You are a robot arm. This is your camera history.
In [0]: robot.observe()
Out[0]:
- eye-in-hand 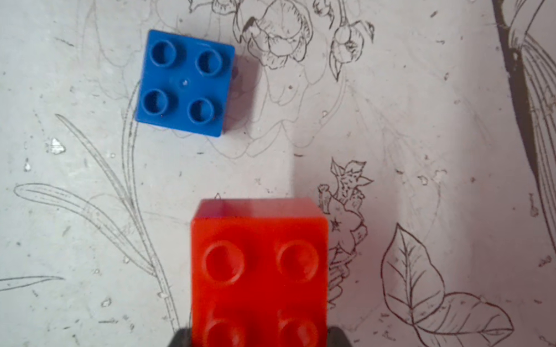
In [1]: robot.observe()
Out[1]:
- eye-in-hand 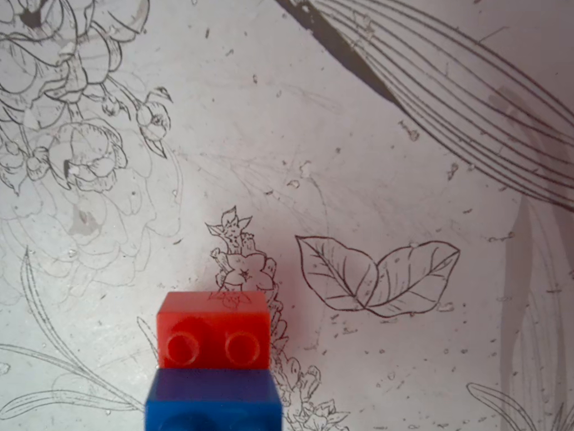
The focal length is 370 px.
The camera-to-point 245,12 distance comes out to 14.8 cm.
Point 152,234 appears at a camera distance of 15.0 cm.
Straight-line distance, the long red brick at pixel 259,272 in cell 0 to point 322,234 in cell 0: 1.6 cm.
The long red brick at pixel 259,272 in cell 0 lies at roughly 8.4 cm from the camera.
